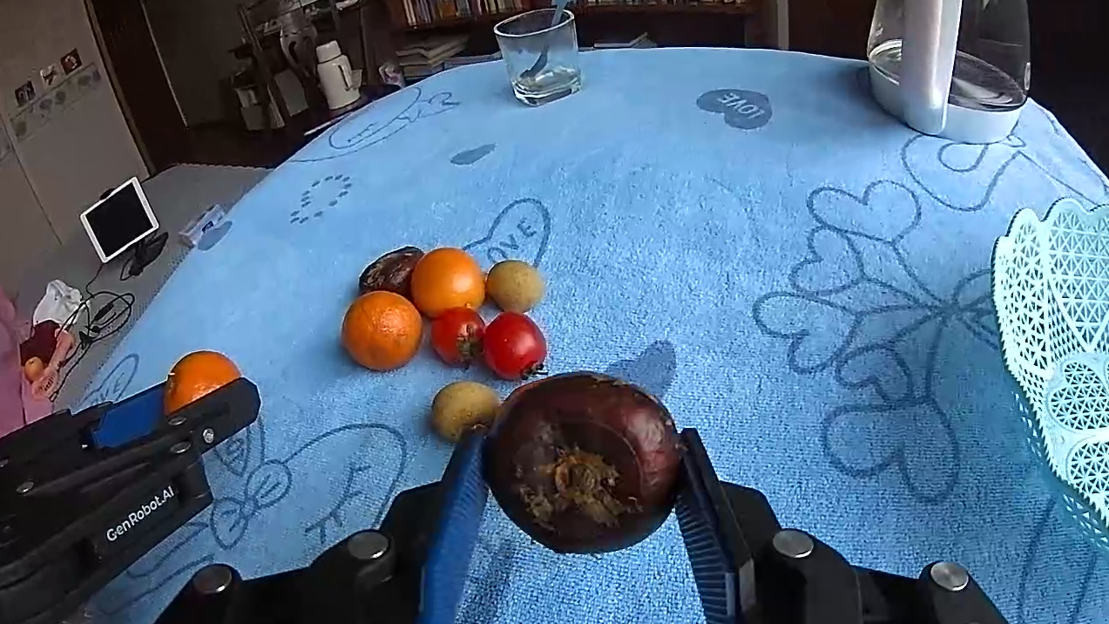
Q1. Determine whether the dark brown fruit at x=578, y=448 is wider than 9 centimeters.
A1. no

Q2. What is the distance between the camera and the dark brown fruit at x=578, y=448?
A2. 10.6 centimeters

